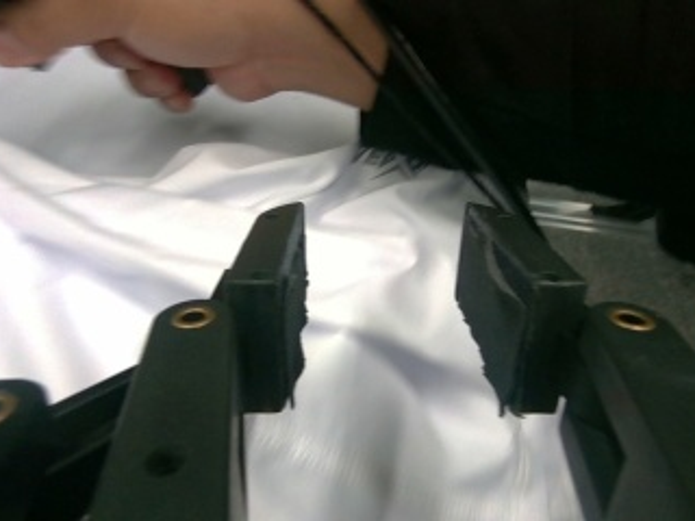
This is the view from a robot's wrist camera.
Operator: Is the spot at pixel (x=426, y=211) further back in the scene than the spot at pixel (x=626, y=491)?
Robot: yep
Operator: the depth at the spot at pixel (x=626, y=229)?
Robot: Depth: 115.1 cm.
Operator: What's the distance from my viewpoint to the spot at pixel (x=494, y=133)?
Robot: 22.0 cm.
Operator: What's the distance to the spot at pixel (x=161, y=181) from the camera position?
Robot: Somewhere near 24.2 cm.
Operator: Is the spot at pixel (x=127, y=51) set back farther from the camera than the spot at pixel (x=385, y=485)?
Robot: yep
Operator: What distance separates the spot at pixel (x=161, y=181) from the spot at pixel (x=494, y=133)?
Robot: approx 16.7 cm
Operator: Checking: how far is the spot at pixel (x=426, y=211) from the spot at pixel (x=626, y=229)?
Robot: Somewhere around 113.0 cm.
